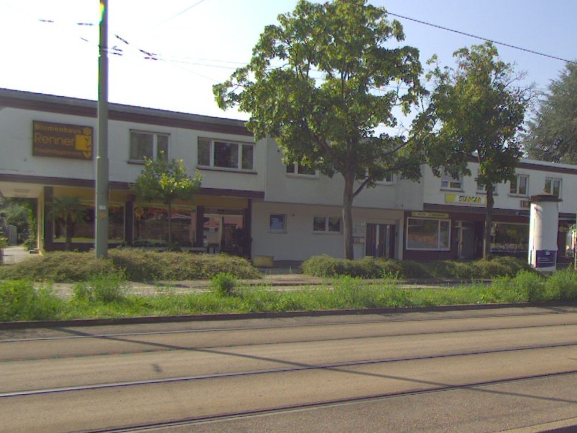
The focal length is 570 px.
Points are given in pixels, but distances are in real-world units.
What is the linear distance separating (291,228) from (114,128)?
35.2ft

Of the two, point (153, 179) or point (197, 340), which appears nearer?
point (197, 340)

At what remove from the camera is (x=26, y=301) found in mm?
9533

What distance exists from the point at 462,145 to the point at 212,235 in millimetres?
15261

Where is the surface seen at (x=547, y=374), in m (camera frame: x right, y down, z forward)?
(3.18, 1.86, 6.63)

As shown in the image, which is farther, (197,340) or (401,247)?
(401,247)

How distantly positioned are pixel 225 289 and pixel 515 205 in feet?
98.9

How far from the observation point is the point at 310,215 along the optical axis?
108ft

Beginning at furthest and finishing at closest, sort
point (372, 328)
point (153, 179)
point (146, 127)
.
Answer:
point (146, 127)
point (153, 179)
point (372, 328)

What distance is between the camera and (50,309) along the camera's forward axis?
9857mm

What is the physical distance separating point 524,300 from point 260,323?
286 inches

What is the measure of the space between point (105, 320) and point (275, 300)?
3.25 metres

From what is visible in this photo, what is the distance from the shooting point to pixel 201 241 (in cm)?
3080

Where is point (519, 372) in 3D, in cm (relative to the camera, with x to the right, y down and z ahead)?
(284, 184, 669)

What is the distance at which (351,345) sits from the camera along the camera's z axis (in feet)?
26.9

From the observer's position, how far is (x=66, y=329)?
30.4 ft

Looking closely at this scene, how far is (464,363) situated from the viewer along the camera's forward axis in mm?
7298

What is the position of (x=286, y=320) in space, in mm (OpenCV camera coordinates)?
(-21, 1853, 10473)

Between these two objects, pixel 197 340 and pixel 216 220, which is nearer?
pixel 197 340

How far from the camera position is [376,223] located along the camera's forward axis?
3528cm

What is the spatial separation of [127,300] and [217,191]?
59.2 ft

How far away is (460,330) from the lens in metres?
9.63

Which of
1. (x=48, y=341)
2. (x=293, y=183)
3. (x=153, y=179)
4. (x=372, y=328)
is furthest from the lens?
(x=293, y=183)
